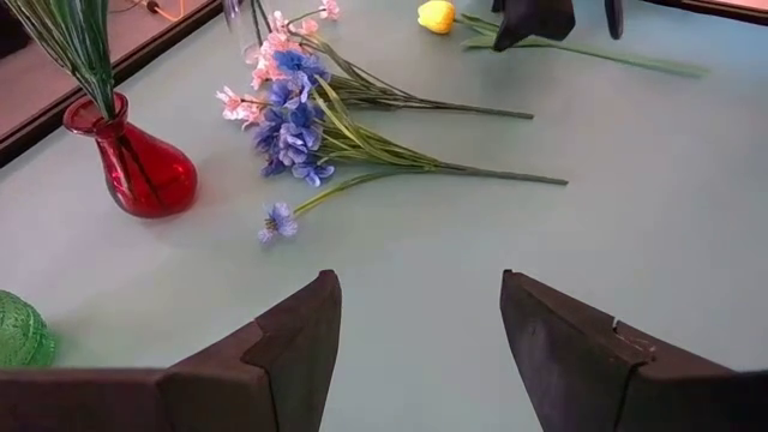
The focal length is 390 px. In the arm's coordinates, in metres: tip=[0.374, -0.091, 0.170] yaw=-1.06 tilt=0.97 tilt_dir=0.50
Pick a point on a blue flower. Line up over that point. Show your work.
Blue flower: pixel (310, 172)
Where the gripper would land: (399, 405)
Error right in the image ≈ -0.078 m
Error up in the image ≈ 0.194 m
Image right, in the arm's axes = (cos(yaw), sin(yaw)) = (cos(-1.06), sin(-1.06)) = (0.489, -0.872)
Image up, in the arm's axes = (-sin(yaw), cos(yaw)) = (0.872, 0.489)
Move = error right × image right + error up × image up = -0.078 × (0.489, -0.872) + 0.194 × (0.872, 0.489) = (0.131, 0.163) m
New position = tip + move = (0.374, -0.091) + (0.131, 0.163) = (0.505, 0.072) m
Distance to move = √(0.131² + 0.163²) = 0.209 m
Lined up before the move (within 0.02 m)? 0.209 ≥ 0.02, so no
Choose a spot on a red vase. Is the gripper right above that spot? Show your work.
Red vase: pixel (150, 173)
Where the gripper would land: (399, 405)
Error right in the image ≈ -0.199 m
Error up in the image ≈ 0.163 m
Image right, in the arm's axes = (cos(yaw), sin(yaw)) = (cos(-1.06), sin(-1.06)) = (0.489, -0.872)
Image up, in the arm's axes = (-sin(yaw), cos(yaw)) = (0.872, 0.489)
Move = error right × image right + error up × image up = -0.199 × (0.489, -0.872) + 0.163 × (0.872, 0.489) = (0.045, 0.253) m
New position = tip + move = (0.374, -0.091) + (0.045, 0.253) = (0.419, 0.162) m
Distance to move = √(0.045² + 0.253²) = 0.257 m
Lined up (within 0.02 m)? 0.257 ≥ 0.02, so no
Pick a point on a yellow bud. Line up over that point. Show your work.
Yellow bud: pixel (436, 23)
Where the gripper would land: (399, 405)
Error right in the image ≈ 0.051 m
Error up in the image ≈ 0.420 m
Image right, in the arm's axes = (cos(yaw), sin(yaw)) = (cos(-1.06), sin(-1.06)) = (0.489, -0.872)
Image up, in the arm's axes = (-sin(yaw), cos(yaw)) = (0.872, 0.489)
Move = error right × image right + error up × image up = 0.051 × (0.489, -0.872) + 0.420 × (0.872, 0.489) = (0.391, 0.161) m
New position = tip + move = (0.374, -0.091) + (0.391, 0.161) = (0.765, 0.070) m
Distance to move = √(0.391² + 0.161²) = 0.423 m
Lined up before the move (within 0.02 m)? 0.423 ≥ 0.02, so no
